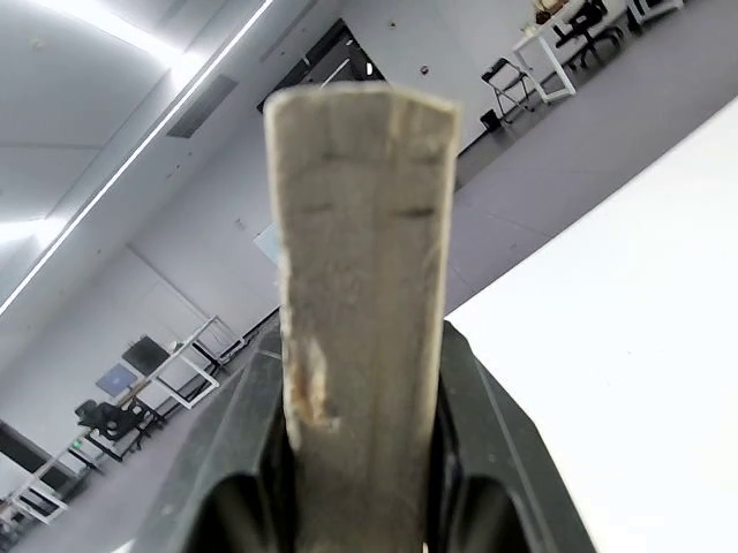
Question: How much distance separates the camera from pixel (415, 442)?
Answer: 59 mm.

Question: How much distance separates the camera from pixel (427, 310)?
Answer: 58 mm.

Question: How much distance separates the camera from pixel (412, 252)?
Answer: 58 mm.

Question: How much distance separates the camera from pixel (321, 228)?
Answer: 57 mm.

